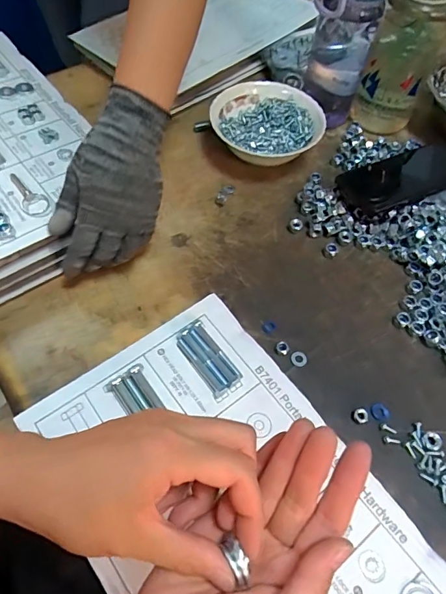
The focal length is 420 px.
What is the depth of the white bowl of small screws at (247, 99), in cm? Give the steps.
Opposite edges: (209, 121), (326, 121)
True size ≈ 15.6 cm
Size in pixels = 326 - 209 = 117 px
Distance from the camera = focal length * true size / size in pixels = 420 * 15.6 / 117 = 56.0 cm
